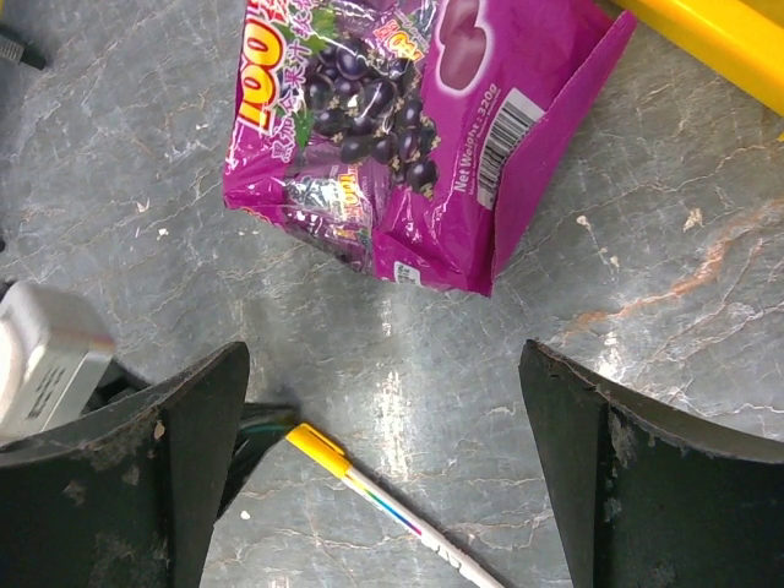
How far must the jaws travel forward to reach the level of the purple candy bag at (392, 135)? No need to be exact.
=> Approximately 4 in.
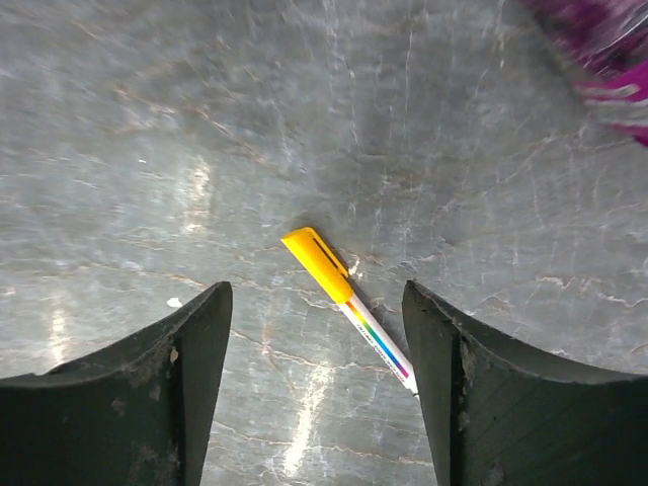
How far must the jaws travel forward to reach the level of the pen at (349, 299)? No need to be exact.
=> Approximately 1 in.
